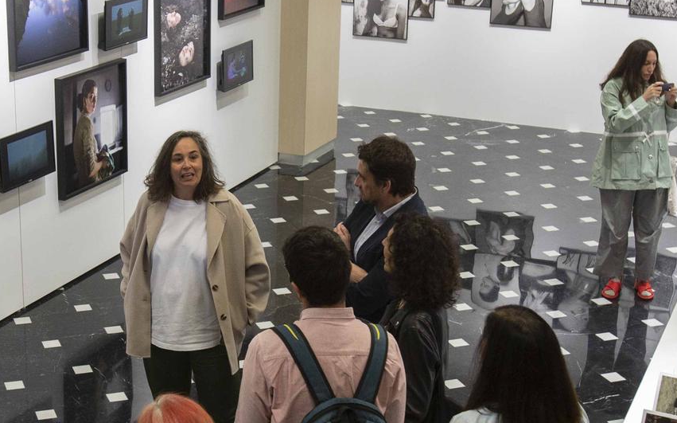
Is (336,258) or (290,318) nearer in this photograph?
(336,258)

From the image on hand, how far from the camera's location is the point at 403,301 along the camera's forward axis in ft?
15.7

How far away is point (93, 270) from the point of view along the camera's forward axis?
383 inches

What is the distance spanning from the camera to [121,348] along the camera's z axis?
26.8 ft

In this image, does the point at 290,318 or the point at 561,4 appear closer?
the point at 290,318

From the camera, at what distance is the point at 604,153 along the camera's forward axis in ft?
30.4

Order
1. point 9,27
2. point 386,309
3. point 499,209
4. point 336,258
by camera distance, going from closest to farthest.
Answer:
point 336,258
point 386,309
point 9,27
point 499,209

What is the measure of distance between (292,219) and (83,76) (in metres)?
2.92

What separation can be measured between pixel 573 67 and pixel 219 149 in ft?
17.7

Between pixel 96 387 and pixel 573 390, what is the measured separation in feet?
14.4

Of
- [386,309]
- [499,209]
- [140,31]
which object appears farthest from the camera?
[499,209]

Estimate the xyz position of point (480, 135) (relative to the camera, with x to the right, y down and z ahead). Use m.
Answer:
(1.71, -0.92, 14.87)

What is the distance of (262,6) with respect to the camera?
12.3 meters

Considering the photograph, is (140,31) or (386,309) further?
(140,31)

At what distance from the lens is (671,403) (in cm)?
498

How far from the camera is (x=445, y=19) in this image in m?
15.7

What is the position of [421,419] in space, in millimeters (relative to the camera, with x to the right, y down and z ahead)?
(327, 828, 4733)

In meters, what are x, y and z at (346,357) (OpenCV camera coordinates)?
(0.03, 0.51, 4.18)

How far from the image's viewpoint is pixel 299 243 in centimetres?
434

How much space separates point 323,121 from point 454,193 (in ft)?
6.91

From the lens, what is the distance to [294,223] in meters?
11.2

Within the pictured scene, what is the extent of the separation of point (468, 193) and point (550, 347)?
27.7 ft

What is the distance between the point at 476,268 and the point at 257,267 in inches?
172
